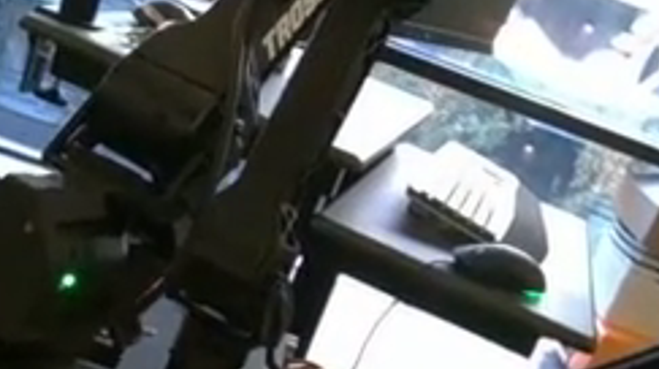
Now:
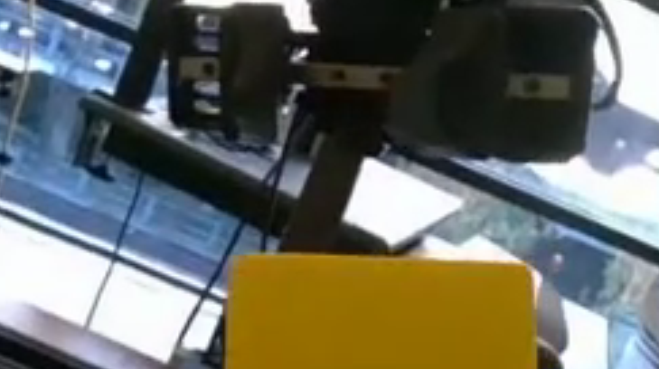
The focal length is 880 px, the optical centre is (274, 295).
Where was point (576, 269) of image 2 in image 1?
[547, 161]
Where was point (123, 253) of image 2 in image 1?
hidden
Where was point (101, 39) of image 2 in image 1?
out of view
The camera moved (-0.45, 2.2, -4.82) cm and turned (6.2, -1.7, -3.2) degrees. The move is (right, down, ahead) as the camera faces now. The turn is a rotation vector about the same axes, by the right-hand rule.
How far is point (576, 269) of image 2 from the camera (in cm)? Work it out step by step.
In image 1: (547, 161)
Lens distortion: small
Without the rotation = (547, 161) rotated by (-6.2, 1.7, 3.2) degrees = (578, 272)
Parallax in y = 272 - 269 = 3 px, too small to triangulate
Estimated depth ~ 334.3 cm
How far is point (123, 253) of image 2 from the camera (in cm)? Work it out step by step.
In image 1: hidden, so can't triangulate
Estimated depth ~ 334.8 cm
